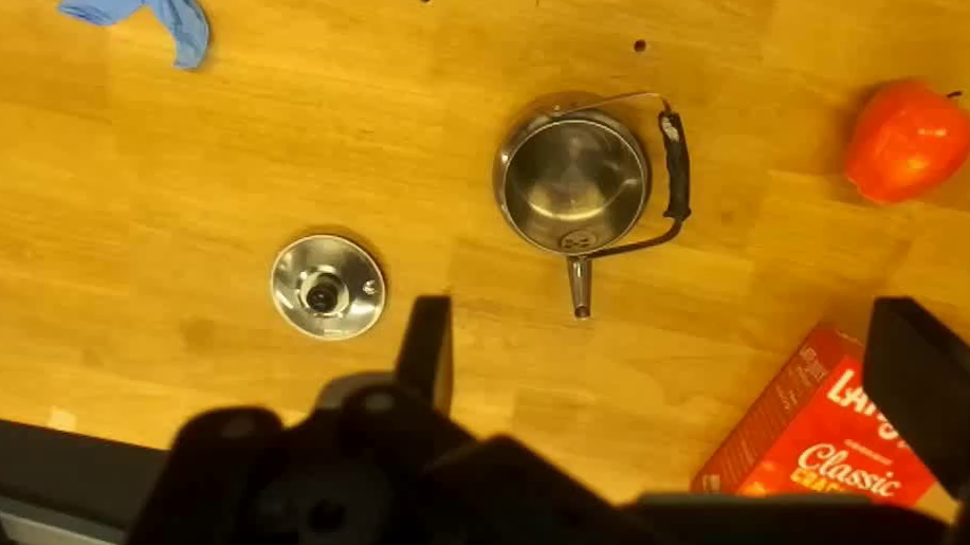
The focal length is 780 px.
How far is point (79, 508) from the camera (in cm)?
117.5
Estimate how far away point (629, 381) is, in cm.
66.7
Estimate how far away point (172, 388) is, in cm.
68.9
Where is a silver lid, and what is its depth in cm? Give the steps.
Position in the image: (328, 285)
Endpoints: (271, 287), (385, 287)
Size in the image = 385 - 271 = 114 px
Actual size ≈ 9.5 cm
Distance = focal length × actual size / size in the image = 780 × 9.5 / 114 = 65.0 cm
